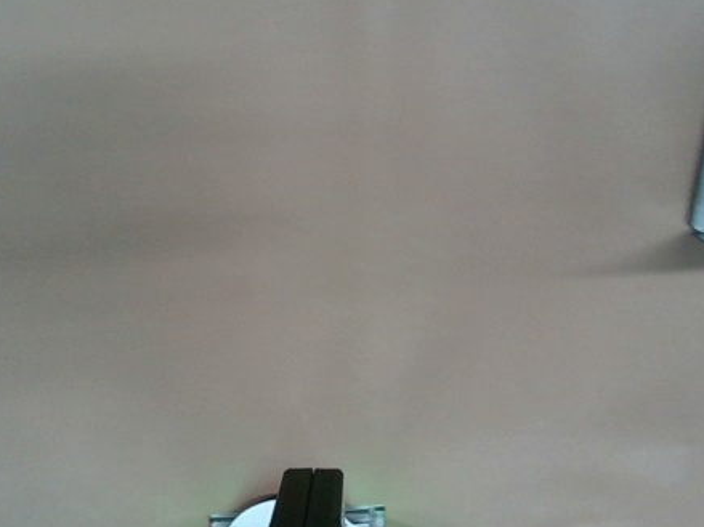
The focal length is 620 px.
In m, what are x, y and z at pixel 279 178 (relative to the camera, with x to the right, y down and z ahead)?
(-0.059, -0.069, 0.509)

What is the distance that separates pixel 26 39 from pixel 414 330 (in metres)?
0.40

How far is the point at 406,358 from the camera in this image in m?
0.60

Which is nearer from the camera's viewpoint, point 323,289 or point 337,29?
point 337,29

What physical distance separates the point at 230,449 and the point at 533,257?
359mm

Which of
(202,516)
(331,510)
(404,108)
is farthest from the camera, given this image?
(202,516)

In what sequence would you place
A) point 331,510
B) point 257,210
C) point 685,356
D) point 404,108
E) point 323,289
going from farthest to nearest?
point 685,356 > point 323,289 > point 257,210 > point 404,108 > point 331,510

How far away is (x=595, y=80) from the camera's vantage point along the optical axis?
48.5cm

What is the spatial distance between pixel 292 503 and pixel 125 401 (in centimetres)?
51.5

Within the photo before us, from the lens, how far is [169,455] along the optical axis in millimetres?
640

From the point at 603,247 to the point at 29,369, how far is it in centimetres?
54.1

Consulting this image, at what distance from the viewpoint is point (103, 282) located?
0.54 meters

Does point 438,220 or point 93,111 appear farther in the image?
point 438,220

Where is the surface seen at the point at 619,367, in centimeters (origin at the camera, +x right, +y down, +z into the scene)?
(26.7, 10.4, 61.6)

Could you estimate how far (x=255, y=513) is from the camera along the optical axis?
668 mm

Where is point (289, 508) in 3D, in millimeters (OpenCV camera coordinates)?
(-14, 55, 138)

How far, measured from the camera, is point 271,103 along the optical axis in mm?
480

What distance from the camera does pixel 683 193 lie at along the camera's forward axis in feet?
1.75

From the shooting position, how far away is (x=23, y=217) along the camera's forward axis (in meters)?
0.51

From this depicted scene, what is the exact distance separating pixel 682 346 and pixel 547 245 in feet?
0.63

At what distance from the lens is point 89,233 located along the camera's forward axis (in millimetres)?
522

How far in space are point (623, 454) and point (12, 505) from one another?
66.3cm
